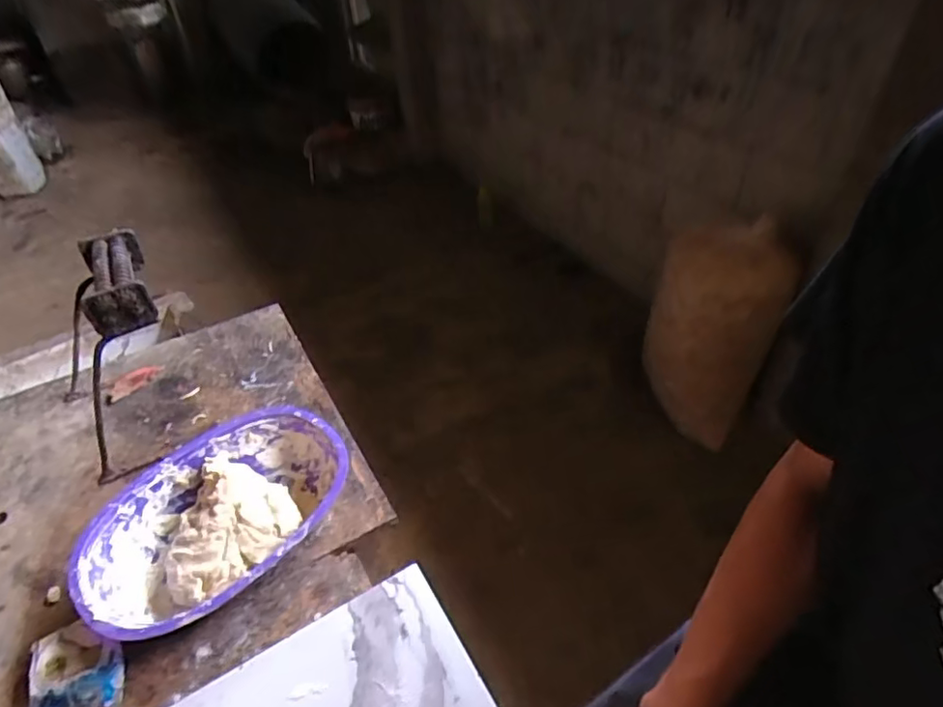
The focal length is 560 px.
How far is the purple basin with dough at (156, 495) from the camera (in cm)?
66.8
